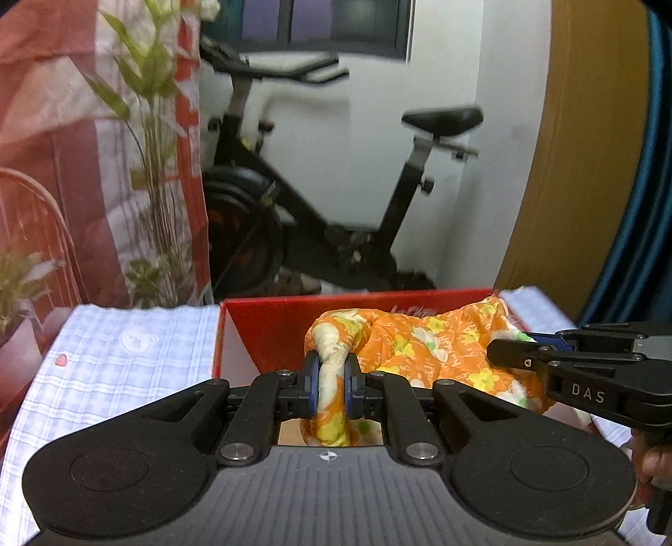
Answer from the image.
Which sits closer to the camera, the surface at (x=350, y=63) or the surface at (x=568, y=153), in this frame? The nearer to the camera, of the surface at (x=350, y=63) and the surface at (x=568, y=153), is the surface at (x=568, y=153).
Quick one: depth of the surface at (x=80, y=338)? In this image, the depth of the surface at (x=80, y=338) is roughly 37.4 cm.
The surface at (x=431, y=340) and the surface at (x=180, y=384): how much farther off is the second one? The front-to-back separation from the surface at (x=431, y=340) back to the surface at (x=180, y=384) is 15.8 cm.
